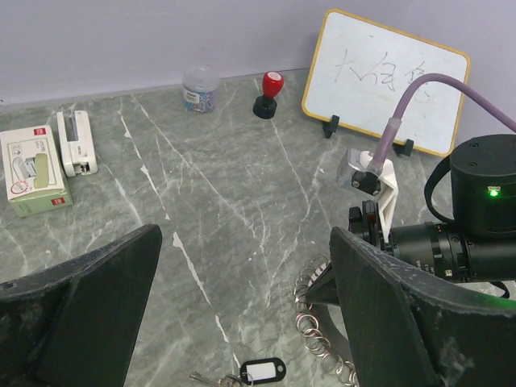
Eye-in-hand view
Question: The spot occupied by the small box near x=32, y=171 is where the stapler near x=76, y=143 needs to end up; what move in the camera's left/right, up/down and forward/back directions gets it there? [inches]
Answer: 0.9 inches to the left, 1.5 inches down and 1.9 inches back

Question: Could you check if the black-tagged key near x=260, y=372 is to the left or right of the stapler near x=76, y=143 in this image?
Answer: right

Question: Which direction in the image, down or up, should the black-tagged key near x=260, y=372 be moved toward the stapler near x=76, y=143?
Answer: up

